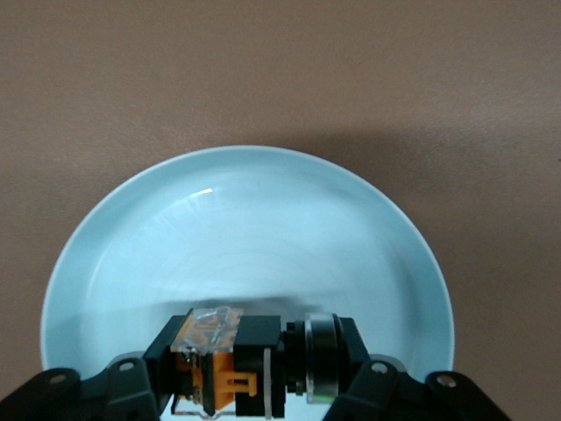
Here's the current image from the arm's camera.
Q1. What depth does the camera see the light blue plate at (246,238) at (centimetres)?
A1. The light blue plate at (246,238) sits about 15.2 centimetres away.

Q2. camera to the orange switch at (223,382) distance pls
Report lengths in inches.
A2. Roughly 4.8 inches.

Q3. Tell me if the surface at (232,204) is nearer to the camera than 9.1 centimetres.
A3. No.

